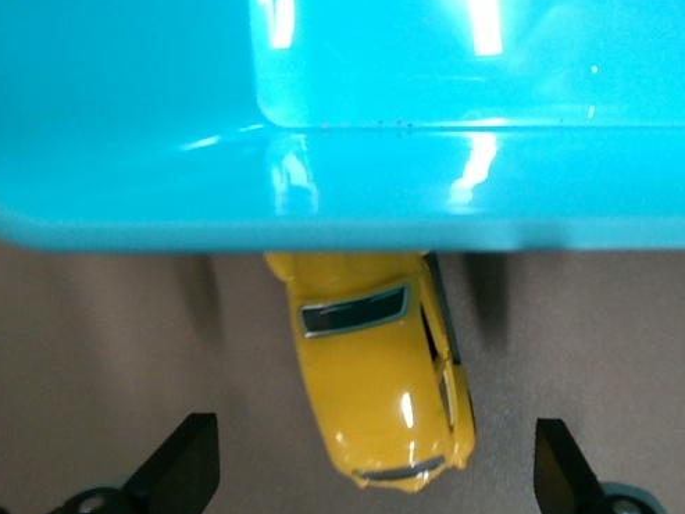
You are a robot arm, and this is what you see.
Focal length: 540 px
Should a rope on the teal bin seen at <195, 78> be pulled leftwards to centre it in the frame? Return JSON. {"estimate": "no"}
If this photo were flipped left to right, which half would the part of the teal bin seen at <195, 78> appear in, left or right? Return JSON. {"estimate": "right"}
